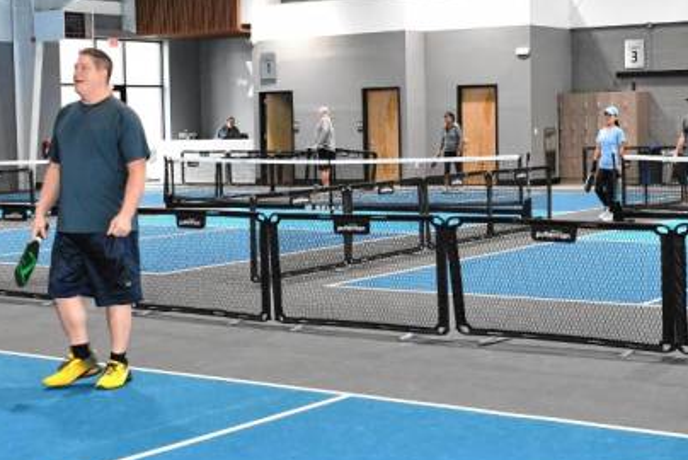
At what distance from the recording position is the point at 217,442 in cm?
708

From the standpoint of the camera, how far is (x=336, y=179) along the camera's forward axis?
3435 centimetres

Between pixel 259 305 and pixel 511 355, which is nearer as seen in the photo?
pixel 511 355

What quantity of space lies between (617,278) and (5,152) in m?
27.7

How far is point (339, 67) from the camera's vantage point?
3571 centimetres

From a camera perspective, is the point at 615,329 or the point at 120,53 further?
the point at 120,53

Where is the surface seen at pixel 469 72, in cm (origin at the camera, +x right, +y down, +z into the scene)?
(325, -409, 3413)

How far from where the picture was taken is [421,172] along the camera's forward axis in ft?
107

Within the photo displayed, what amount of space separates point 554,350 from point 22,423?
3.93 meters

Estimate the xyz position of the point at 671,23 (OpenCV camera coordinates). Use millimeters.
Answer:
(8185, -5173, 32544)

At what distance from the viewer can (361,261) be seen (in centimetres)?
1513

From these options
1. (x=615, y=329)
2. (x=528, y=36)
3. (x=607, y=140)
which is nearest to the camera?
(x=615, y=329)

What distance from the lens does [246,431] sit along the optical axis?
24.0ft

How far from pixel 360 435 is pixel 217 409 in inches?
45.4

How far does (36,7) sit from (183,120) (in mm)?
6691

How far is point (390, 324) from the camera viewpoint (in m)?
10.6

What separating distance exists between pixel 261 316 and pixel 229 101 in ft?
101

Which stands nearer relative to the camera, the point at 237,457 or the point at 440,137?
the point at 237,457

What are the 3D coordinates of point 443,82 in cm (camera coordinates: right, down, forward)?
(263, -389, 3476)

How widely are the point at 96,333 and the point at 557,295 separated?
13.1 feet

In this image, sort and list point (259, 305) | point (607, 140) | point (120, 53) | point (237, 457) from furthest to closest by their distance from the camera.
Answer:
point (120, 53) > point (607, 140) > point (259, 305) > point (237, 457)

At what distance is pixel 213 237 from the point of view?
19.4 metres

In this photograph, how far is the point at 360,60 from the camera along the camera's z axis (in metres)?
35.2
